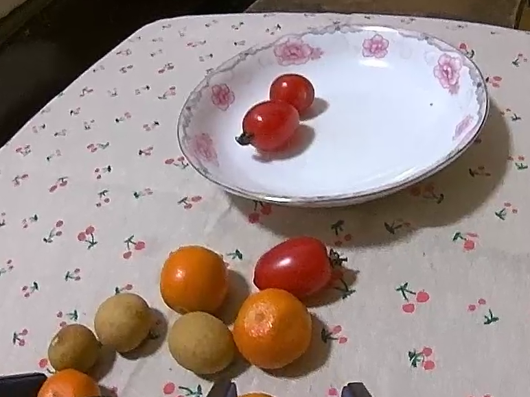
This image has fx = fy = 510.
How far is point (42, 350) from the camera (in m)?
0.261
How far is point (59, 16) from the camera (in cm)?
48.7
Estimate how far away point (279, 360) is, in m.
0.217
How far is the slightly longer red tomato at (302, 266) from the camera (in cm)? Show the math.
Physical size ≈ 3.5 cm
Endpoints: (260, 258), (332, 273)
Size in the image = √((332 - 260)² + (273 - 258)²) = 74 px
Depth = focal length · physical size / size in the image = 510 · 3.5 / 74 = 24.1 cm
